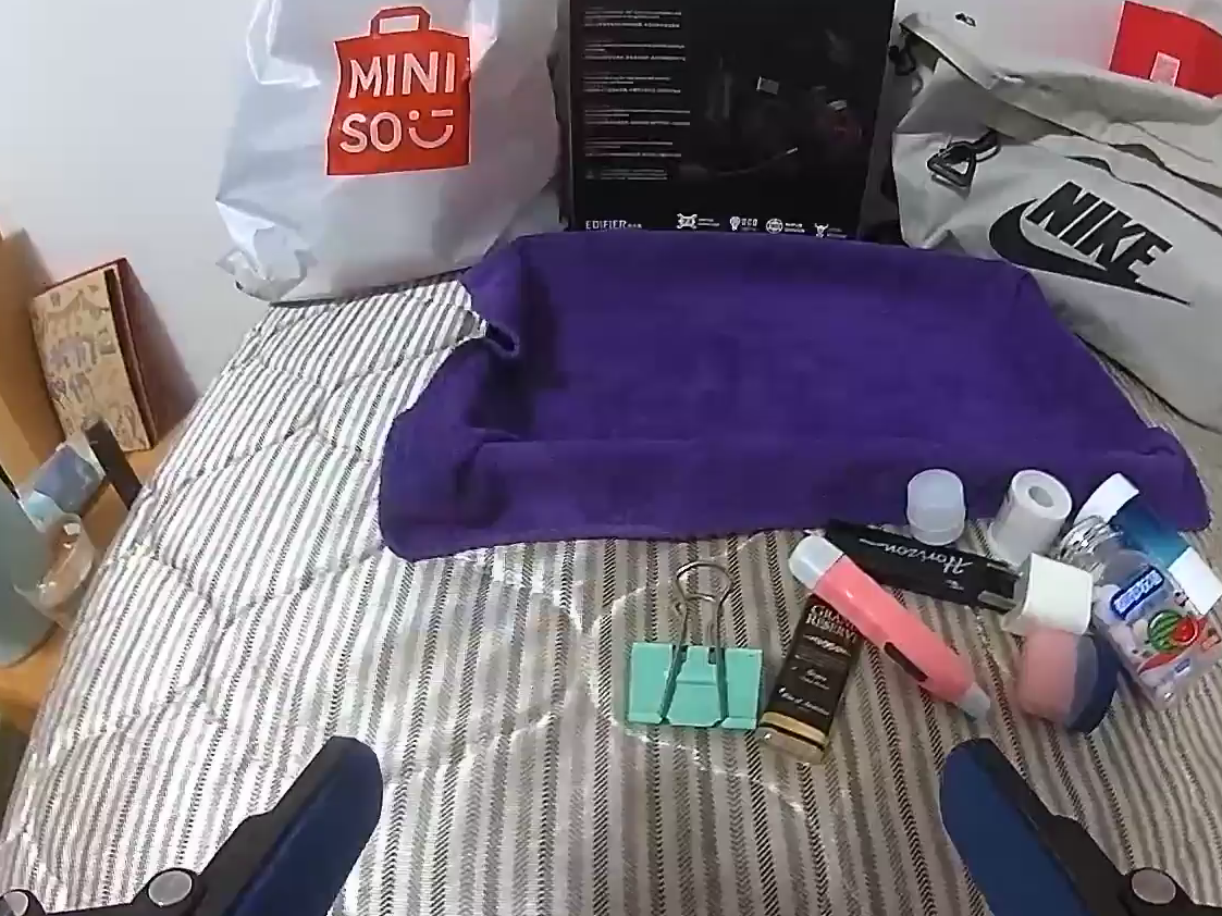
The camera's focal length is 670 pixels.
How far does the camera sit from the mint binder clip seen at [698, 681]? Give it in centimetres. 20.9 cm
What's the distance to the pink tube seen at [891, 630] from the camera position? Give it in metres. 0.216 m
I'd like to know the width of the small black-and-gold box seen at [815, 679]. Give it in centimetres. 2.3 cm
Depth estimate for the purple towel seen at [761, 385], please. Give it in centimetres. 32.4 cm
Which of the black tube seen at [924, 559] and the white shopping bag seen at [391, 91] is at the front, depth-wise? the black tube
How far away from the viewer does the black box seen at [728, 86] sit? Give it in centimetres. 35.6 cm
